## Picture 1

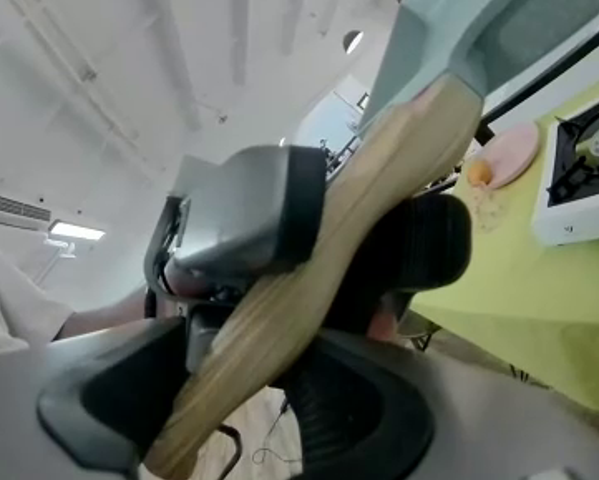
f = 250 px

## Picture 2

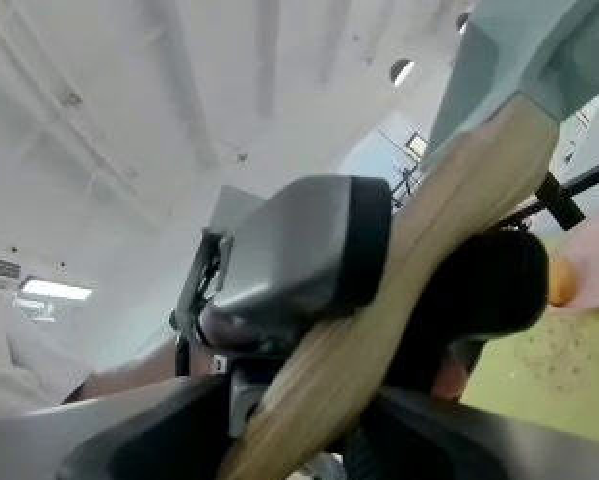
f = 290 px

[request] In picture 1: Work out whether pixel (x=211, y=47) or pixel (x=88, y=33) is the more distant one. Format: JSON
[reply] {"value": "pixel (x=211, y=47)"}
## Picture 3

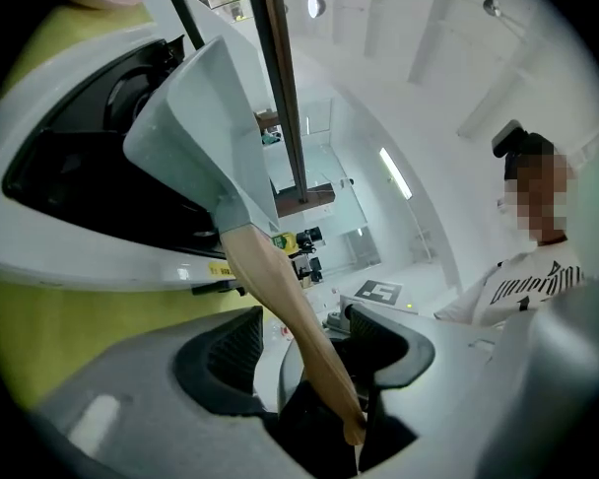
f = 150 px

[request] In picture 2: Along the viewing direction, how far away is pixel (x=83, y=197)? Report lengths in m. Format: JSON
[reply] {"value_m": 2.94}
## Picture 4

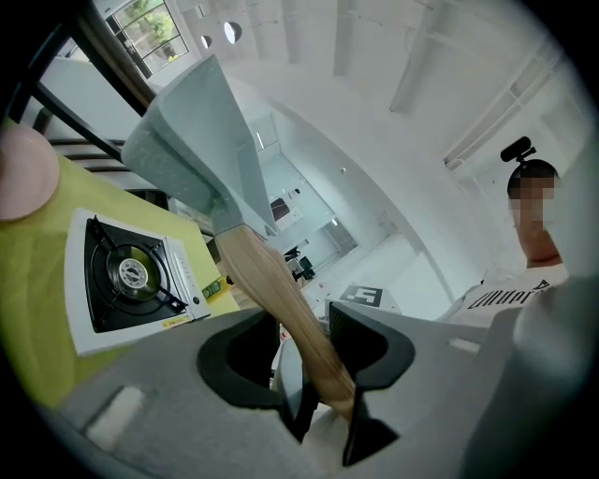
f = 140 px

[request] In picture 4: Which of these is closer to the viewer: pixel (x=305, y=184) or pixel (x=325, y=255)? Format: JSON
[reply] {"value": "pixel (x=305, y=184)"}
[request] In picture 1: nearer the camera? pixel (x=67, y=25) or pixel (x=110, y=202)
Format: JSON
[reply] {"value": "pixel (x=67, y=25)"}
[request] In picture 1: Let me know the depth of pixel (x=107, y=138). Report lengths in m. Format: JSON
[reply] {"value_m": 2.38}
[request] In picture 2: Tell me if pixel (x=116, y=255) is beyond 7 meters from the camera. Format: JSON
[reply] {"value": false}
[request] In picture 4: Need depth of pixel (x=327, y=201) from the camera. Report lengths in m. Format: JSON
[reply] {"value_m": 3.54}
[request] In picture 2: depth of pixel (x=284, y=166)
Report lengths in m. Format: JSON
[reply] {"value_m": 5.25}
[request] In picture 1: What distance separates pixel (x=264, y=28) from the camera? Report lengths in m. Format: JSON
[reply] {"value_m": 3.83}
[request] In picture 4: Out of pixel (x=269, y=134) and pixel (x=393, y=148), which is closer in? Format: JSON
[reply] {"value": "pixel (x=393, y=148)"}
